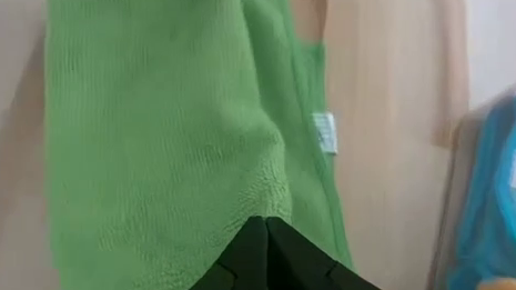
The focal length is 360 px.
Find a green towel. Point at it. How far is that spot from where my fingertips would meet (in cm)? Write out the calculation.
Where the fingertips would meet: at (270, 230), depth ≈ 10.9 cm
Green towel: at (185, 96), depth ≈ 13.3 cm
Ahead = object depth - fingertip depth = 13.3 - 10.9 = 2.4 cm
Right of the fingertips ≈ -2.9 cm
Down from the fingertips ≈ -4.6 cm
Straight-line distance = sqrt(ahead^2 + right^2 + down^2) = sqrt(2.4^2 + (-2.9)^2 + (-4.6)^2) = 5.9 cm
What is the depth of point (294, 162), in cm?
13.7
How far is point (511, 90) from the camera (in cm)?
22.0
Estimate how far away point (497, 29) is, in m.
0.231
